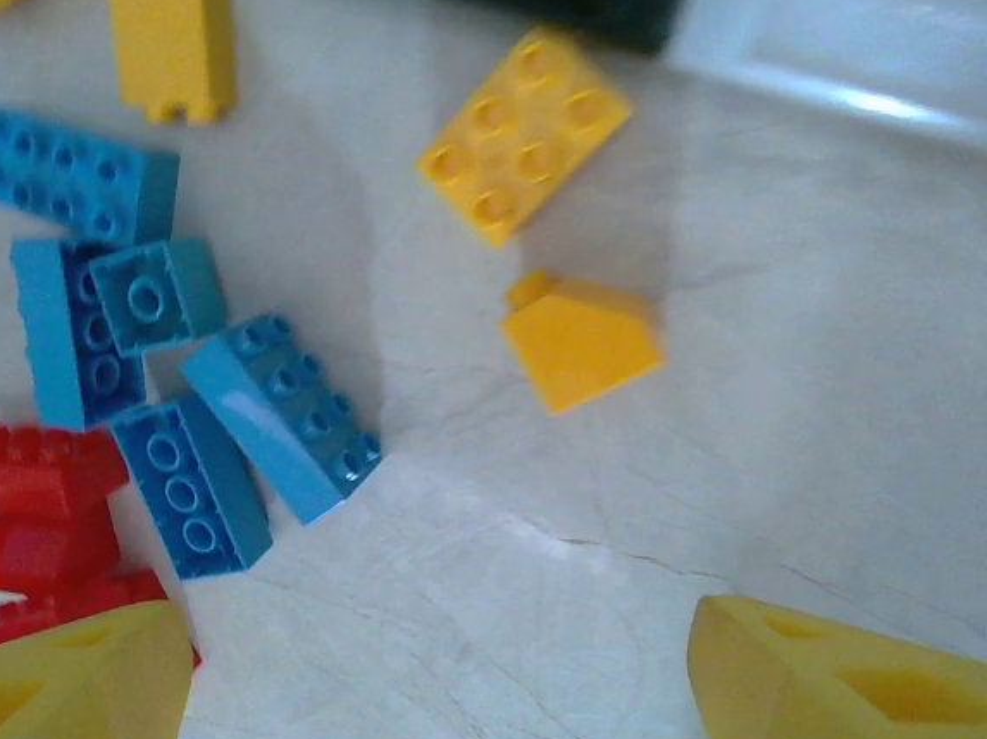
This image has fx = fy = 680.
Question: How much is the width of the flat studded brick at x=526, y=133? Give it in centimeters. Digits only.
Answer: 3.2

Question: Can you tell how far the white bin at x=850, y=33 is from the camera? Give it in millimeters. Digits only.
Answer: 129

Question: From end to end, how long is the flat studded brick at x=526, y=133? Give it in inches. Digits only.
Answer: 1.9

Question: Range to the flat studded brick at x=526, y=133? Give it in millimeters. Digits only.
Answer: 169

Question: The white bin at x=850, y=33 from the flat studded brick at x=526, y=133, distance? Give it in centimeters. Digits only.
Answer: 6.9

